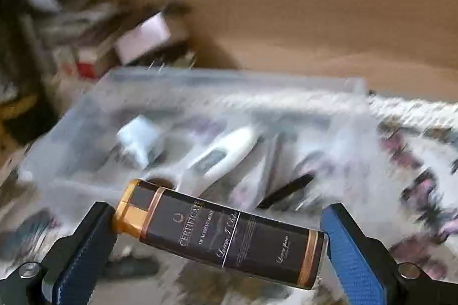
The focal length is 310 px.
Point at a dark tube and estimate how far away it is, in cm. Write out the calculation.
Location: (221, 231)
Edge pixels: (209, 265), (225, 206)
Size in the image = sqrt((225 - 209)^2 + (265 - 206)^2) = 61 px
True size: about 2.2 cm
Distance = focal length * true size / size in the image = 310 * 2.2 / 61 = 11.2 cm
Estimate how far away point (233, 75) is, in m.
0.287
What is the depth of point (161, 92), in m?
0.336
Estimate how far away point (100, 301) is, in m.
0.189
